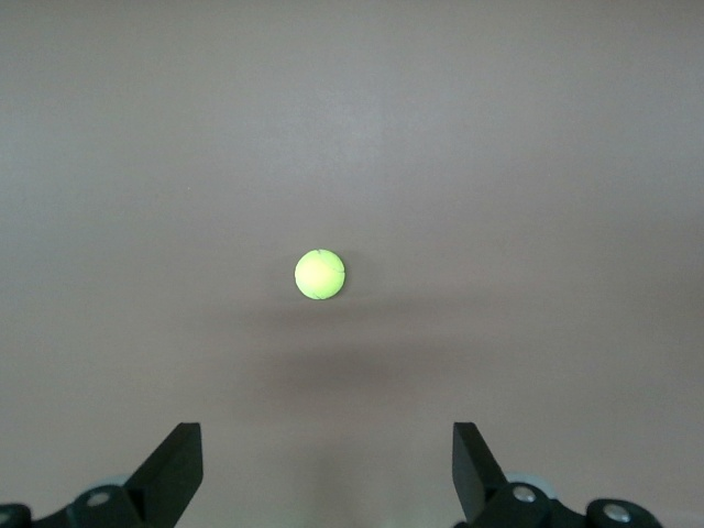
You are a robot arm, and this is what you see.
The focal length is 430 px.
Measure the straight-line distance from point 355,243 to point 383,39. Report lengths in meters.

0.268 meters

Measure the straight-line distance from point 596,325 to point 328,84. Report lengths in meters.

0.499 meters

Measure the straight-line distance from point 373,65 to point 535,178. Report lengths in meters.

0.262 meters

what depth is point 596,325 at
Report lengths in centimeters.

60.2 centimeters

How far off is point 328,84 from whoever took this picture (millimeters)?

557 millimeters

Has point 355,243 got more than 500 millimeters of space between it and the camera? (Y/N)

Y

